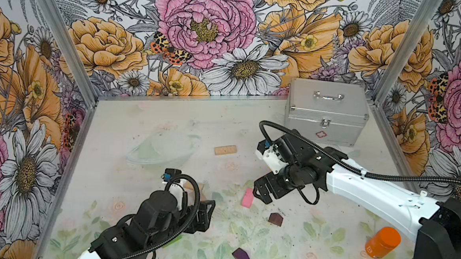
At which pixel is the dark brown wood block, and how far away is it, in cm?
(275, 218), 89.5 cm
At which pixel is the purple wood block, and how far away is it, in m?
(241, 257), 0.833 m
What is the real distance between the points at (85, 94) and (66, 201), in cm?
46.9
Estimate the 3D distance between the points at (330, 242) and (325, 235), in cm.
2.1
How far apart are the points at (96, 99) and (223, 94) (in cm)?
53.3
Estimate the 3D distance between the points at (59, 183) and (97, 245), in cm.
60.5
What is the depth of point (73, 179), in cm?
100.3
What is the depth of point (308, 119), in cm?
101.0
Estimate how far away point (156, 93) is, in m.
1.264
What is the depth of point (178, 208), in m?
0.592
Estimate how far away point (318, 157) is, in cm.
61.9
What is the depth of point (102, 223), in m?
0.900
